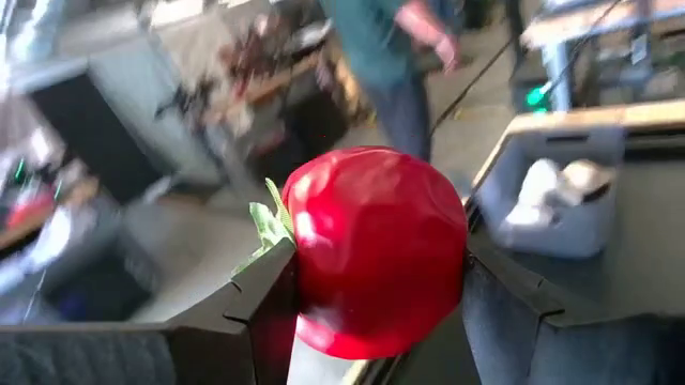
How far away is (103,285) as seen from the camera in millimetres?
2249

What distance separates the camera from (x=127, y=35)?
391.5cm

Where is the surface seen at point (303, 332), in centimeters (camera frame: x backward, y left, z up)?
(-10.3, 1.2, -4.1)

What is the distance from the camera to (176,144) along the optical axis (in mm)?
3997

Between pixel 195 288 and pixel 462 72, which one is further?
pixel 462 72

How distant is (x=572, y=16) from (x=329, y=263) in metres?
1.65

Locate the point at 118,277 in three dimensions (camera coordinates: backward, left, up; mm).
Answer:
(-2315, 1527, -554)

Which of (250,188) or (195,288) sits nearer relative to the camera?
(195,288)

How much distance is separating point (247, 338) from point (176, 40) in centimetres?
451.9

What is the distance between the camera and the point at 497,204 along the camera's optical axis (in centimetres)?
41.8

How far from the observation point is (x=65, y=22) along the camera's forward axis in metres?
3.69

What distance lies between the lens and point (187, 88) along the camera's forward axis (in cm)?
377.1

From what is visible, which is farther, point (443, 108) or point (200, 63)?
point (200, 63)

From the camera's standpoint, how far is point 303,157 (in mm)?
3494

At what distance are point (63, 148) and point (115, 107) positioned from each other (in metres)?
0.65

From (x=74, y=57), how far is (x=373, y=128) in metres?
3.35

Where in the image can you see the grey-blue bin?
(546, 198)

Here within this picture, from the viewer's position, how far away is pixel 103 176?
3.56m
